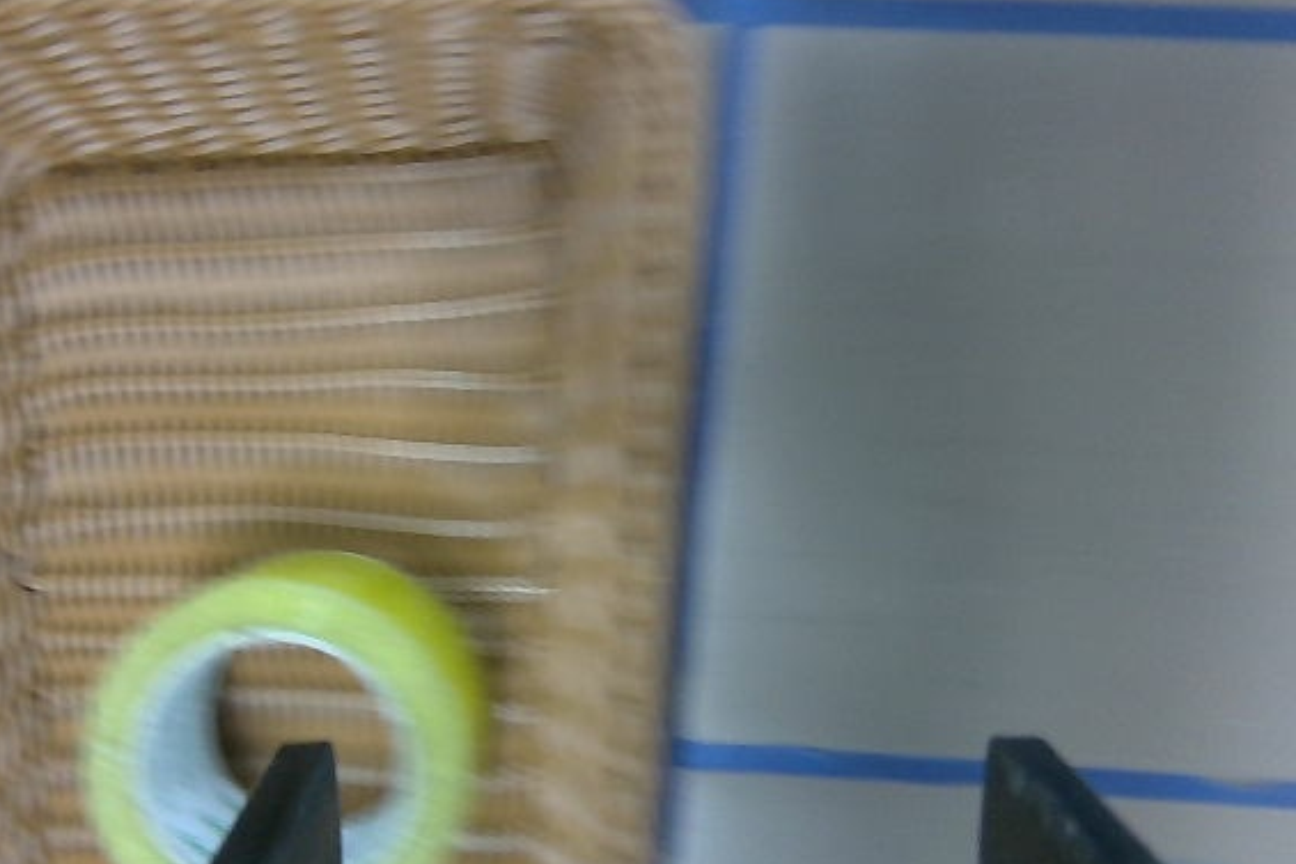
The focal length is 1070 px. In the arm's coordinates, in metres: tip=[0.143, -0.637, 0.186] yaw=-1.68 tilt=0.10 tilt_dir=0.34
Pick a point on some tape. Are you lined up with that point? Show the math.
Tape: pixel (161, 791)
Going straight down, the gripper lands at: (657, 589)
Offset right in the picture ≈ -0.151 m
Offset up in the picture ≈ -0.066 m
Picture right, in the arm's axes = (cos(yaw), sin(yaw)) = (cos(-1.68), sin(-1.68)) = (-0.109, -0.994)
Picture up, in the arm's axes = (-sin(yaw), cos(yaw)) = (0.994, -0.109)
Move = offset right · picture right + offset up · picture up = -0.151 · (-0.109, -0.994) + (-0.066) · (0.994, -0.109) = (-0.049, 0.157) m
Target = tip + move = (0.143, -0.637) + (-0.049, 0.157) = (0.094, -0.480) m
Length of the move = √((-0.049)² + 0.157²) = 0.164 m
Lined up (within 0.02 m)? 0.164 ≥ 0.02, so no
